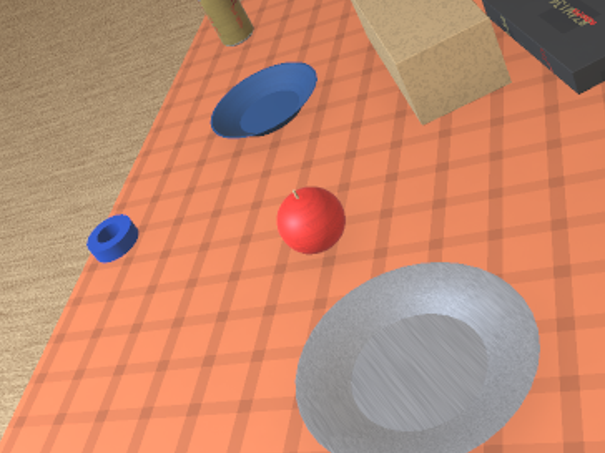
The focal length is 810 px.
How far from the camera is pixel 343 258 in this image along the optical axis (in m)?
0.777

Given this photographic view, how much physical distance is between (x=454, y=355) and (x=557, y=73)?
13.44 inches

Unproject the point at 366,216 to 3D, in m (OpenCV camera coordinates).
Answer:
(0.062, -0.010, 0.805)

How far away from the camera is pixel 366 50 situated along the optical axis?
103.1 cm

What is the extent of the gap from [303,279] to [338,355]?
116 millimetres

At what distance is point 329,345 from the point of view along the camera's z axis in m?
0.687

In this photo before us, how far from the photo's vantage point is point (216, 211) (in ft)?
3.013

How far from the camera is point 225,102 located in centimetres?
104.9

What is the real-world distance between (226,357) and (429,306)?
192 millimetres

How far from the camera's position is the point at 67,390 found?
806 mm

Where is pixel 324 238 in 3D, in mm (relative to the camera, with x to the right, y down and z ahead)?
(20, 11, 762)

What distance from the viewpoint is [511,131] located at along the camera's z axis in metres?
0.805

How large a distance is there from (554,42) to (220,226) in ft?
1.288

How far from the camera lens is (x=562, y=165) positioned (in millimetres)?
745

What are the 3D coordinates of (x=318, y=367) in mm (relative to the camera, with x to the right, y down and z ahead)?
(12, 115, 674)

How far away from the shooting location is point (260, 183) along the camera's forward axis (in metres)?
0.922

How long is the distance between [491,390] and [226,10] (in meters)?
0.747
